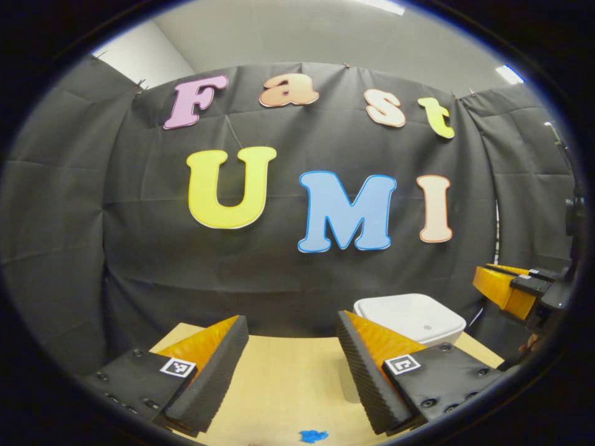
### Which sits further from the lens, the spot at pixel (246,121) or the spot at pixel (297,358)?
spot at pixel (246,121)

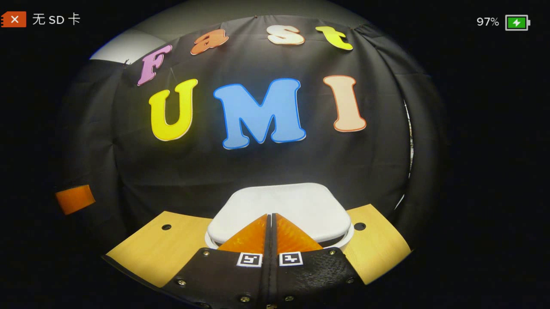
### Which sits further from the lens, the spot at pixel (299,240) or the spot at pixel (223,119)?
spot at pixel (223,119)

